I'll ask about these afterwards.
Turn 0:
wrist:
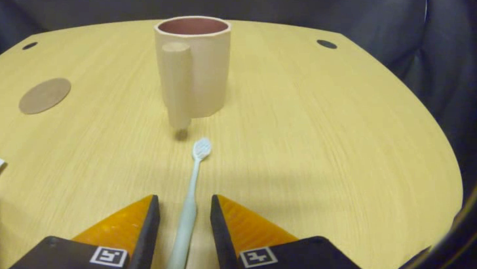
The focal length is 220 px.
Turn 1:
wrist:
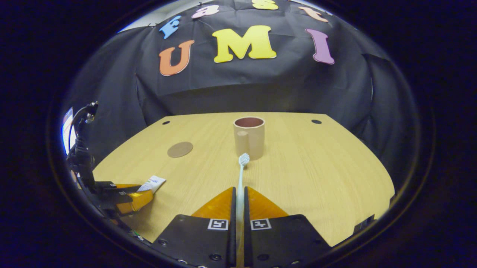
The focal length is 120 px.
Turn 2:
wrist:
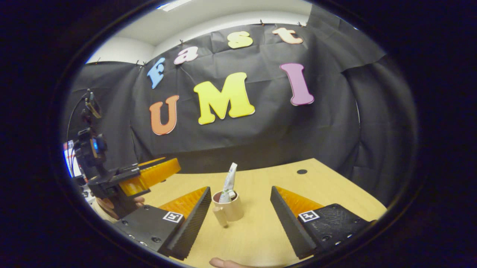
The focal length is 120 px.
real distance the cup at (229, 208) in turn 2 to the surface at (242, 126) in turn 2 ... 49.2 centimeters.
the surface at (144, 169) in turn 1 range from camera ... 27.0 centimeters.
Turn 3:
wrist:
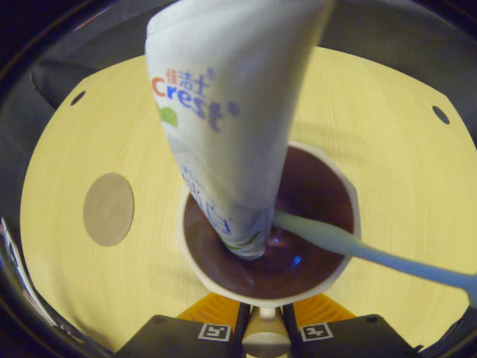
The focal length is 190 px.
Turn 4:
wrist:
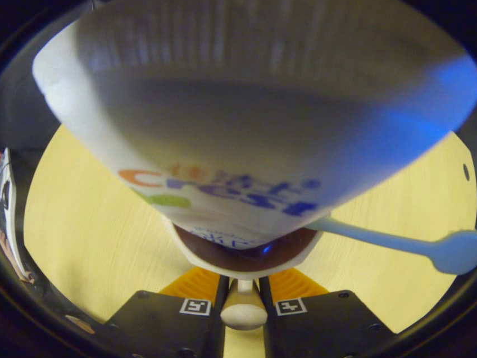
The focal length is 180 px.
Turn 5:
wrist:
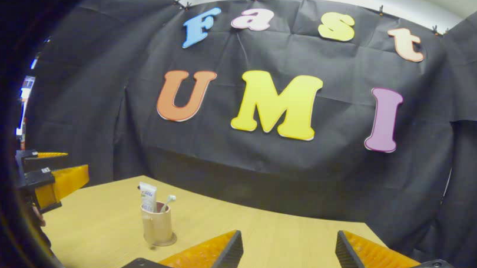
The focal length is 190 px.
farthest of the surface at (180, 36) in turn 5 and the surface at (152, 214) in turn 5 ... The surface at (180, 36) in turn 5.
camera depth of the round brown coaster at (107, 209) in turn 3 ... 18.8 centimeters.
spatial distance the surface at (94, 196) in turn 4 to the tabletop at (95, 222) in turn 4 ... 4.0 centimeters.
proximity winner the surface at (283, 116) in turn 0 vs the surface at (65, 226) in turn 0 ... The surface at (65, 226) in turn 0.
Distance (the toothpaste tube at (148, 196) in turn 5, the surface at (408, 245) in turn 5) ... 105.1 centimeters.
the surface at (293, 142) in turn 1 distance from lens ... 35.0 centimeters.
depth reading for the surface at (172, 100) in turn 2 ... 75.9 centimeters.
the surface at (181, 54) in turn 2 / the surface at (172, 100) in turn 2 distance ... 52.9 centimeters.
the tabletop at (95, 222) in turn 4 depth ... 17.8 centimeters.
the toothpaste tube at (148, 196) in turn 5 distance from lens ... 42.5 centimeters.
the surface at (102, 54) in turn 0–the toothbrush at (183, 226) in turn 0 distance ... 36.2 centimeters.
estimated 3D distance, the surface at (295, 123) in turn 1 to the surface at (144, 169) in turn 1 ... 60.0 centimeters.
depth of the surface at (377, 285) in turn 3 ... 13.1 centimeters.
